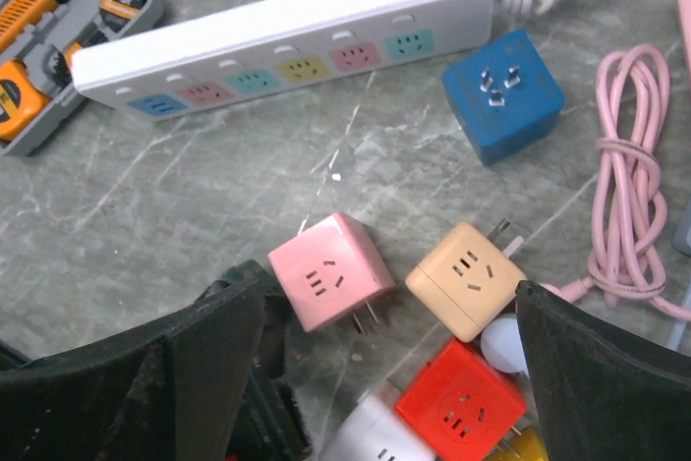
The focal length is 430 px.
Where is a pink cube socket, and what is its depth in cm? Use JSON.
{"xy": [328, 265], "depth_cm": 27.6}
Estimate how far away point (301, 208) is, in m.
0.347
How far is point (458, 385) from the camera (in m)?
0.256
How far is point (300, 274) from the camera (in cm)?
27.9
